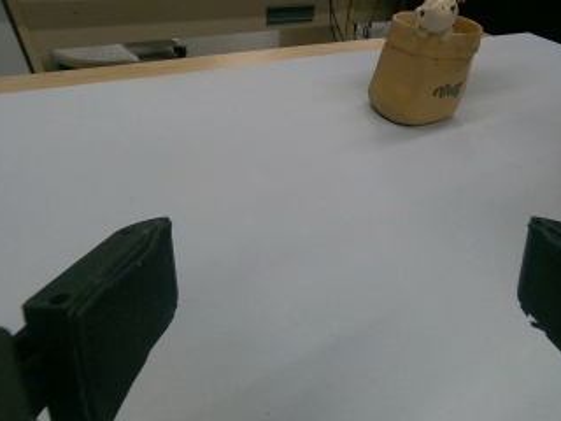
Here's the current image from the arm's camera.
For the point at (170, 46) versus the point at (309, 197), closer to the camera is the point at (309, 197).
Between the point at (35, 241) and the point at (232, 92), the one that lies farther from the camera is the point at (232, 92).
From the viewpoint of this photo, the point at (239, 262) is 200 millimeters away.
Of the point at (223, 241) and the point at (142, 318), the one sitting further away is the point at (223, 241).
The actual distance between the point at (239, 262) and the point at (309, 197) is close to 70 millimeters.
